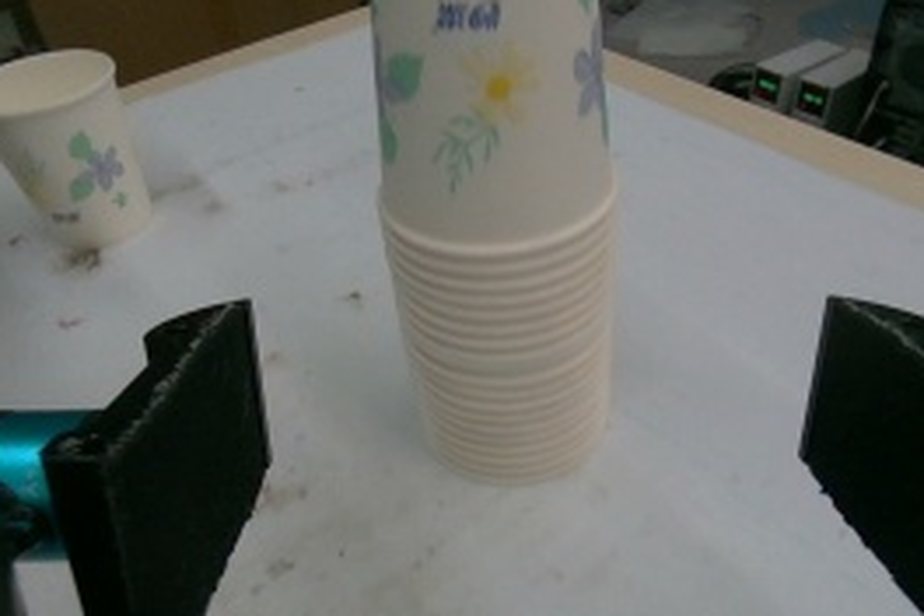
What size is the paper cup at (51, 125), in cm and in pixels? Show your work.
True size: about 9.9 cm
Edges: (34, 59), (85, 248)
Size in pixels = sqrt((85 - 34)^2 + (248 - 59)^2) = 196 px
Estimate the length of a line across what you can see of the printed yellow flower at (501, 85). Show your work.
True size: about 1.5 cm
Edges: (498, 55), (505, 121)
Size in pixels = sqrt((505 - 498)^2 + (121 - 55)^2) = 66 px
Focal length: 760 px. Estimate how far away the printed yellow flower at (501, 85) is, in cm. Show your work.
Depth = focal length * true size / size in pixels = 760 * 1.5 / 66 = 17.3 cm
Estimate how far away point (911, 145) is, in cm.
140.3
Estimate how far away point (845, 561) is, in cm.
24.0
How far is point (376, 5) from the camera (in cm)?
18.3
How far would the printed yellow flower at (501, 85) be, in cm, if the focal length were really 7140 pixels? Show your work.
Depth = focal length * true size / size in pixels = 7140 * 1.5 / 66 = 162.3 cm
